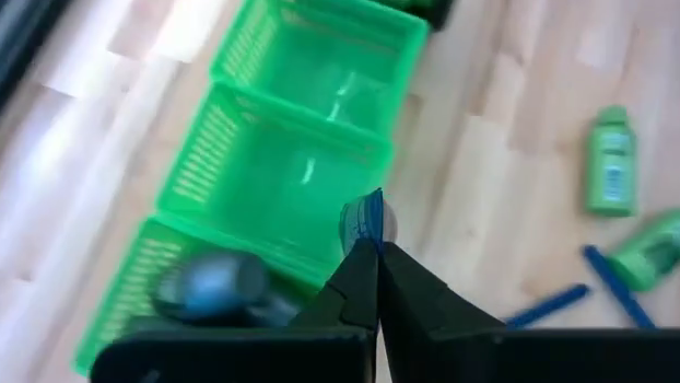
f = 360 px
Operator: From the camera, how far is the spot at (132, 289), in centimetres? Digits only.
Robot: 25.9
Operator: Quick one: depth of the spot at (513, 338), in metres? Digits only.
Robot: 0.035
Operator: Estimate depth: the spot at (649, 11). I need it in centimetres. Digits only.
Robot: 35.8
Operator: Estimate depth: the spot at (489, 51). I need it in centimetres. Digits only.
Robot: 34.7
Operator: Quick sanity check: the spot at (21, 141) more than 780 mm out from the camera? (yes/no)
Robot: No
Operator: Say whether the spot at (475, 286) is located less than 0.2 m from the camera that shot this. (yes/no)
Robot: No
